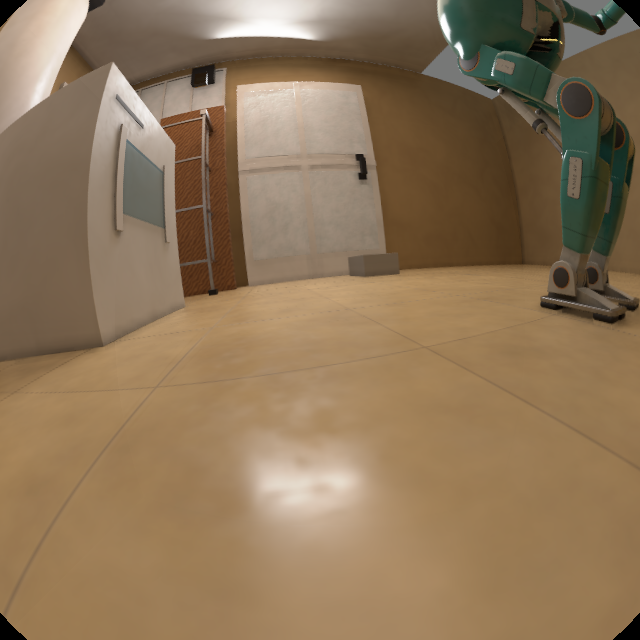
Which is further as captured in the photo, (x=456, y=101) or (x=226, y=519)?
(x=456, y=101)

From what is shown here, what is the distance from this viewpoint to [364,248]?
233.5cm

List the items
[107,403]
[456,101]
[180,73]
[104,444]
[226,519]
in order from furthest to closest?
[456,101] > [180,73] > [107,403] > [104,444] > [226,519]

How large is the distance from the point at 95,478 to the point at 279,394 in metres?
0.173

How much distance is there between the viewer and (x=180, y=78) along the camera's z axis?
1.681 metres

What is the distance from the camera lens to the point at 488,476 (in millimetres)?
100

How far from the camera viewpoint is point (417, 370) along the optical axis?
0.811 ft

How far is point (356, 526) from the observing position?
0.090 m

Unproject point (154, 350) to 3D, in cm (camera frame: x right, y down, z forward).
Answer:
(-30.7, 5.7, 41.6)

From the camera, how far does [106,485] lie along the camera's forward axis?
0.336ft

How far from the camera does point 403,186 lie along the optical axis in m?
2.431

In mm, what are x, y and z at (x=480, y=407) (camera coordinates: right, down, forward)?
(121, 66, 164)

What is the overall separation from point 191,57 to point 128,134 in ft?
8.427

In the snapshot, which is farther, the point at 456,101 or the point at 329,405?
the point at 456,101

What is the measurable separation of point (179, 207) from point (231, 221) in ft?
1.703

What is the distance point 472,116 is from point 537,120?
3555 mm

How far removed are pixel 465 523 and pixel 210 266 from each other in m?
1.877

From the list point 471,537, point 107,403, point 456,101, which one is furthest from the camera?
point 456,101

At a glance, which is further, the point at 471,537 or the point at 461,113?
the point at 461,113

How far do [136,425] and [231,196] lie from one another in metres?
2.433

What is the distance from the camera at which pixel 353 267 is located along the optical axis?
204.9 centimetres

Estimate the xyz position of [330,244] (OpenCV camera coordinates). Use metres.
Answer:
(0.094, -0.675, 2.272)

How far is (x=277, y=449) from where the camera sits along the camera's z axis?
15.3cm
